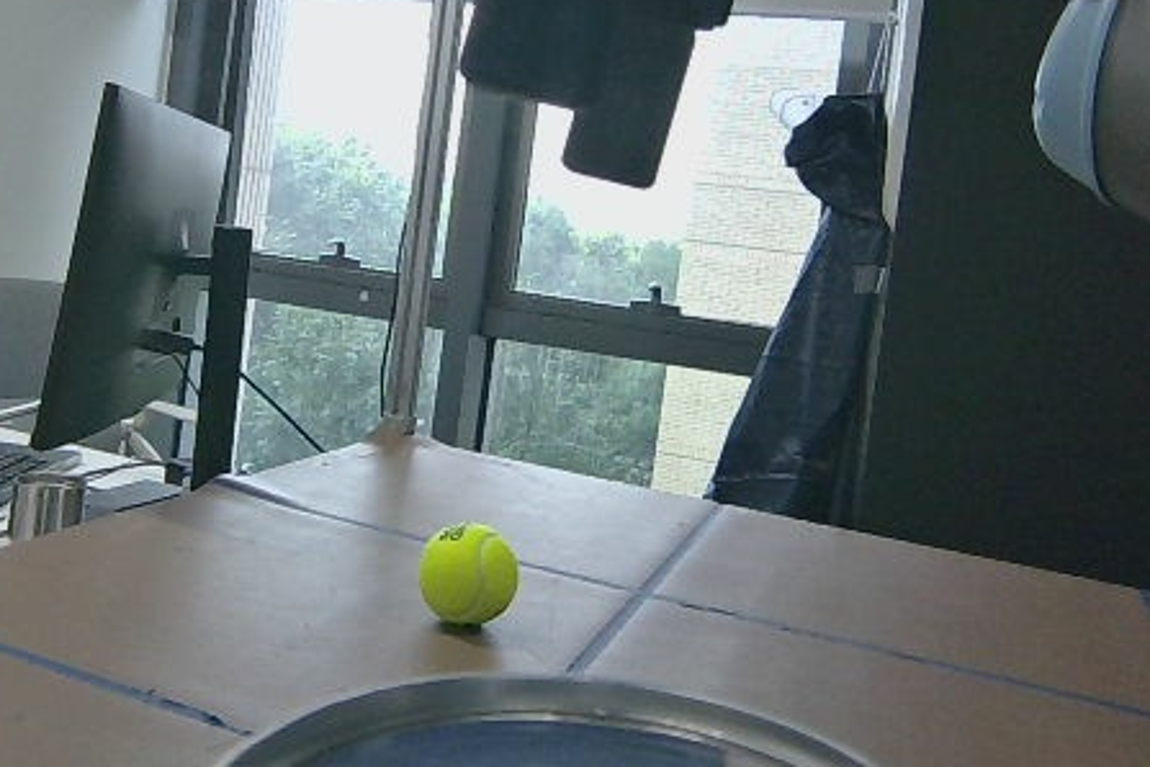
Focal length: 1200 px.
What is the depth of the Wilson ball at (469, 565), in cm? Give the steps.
Physical size ~ 6.3 cm
Endpoints: (469, 523), (469, 624)
Size in pixels = 624 - 523 = 101 px
Distance = focal length * physical size / size in pixels = 1200 * 6.3 / 101 = 74.9 cm
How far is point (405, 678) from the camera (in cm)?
69.9
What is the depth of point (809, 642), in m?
0.86
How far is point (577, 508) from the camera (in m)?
1.19
